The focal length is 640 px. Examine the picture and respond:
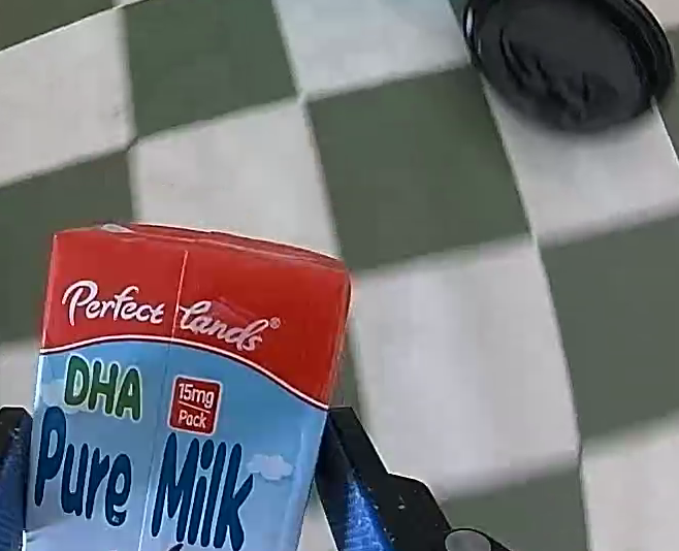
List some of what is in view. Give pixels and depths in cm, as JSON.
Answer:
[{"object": "Pure Milk carton", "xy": [180, 467], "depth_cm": 9.8}, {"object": "black lid", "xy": [573, 60], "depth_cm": 21.9}]

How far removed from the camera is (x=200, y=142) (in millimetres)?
235

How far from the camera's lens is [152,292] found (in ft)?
0.331

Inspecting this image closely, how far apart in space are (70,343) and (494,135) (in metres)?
0.174

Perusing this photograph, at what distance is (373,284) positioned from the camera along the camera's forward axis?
0.217 m

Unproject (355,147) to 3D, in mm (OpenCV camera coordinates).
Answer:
(7, -46, 229)

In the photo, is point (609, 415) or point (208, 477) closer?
point (208, 477)

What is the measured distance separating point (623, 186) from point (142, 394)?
0.189 meters

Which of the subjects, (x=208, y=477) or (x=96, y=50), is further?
(x=96, y=50)

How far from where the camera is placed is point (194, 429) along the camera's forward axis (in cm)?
9.8

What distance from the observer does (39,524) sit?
9.6cm

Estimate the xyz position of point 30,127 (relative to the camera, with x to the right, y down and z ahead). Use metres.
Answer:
(-0.131, -0.065, 0.245)

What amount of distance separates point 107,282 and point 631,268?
0.592 feet

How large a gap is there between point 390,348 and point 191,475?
0.121 m

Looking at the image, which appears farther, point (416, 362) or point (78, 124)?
point (78, 124)

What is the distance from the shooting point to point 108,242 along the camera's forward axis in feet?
0.334

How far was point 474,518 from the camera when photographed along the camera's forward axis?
7.72 inches

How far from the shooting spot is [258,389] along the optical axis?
10.0 centimetres
